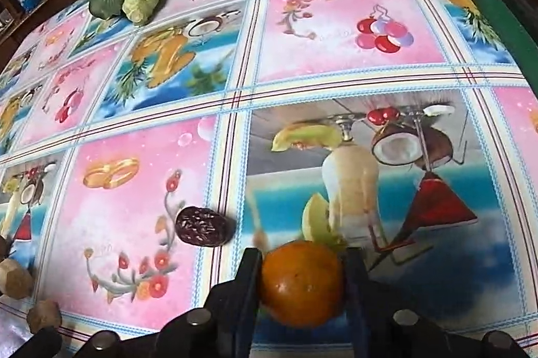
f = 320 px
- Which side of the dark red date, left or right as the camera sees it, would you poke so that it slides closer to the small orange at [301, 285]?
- left
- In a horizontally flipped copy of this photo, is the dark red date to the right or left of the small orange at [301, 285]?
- right
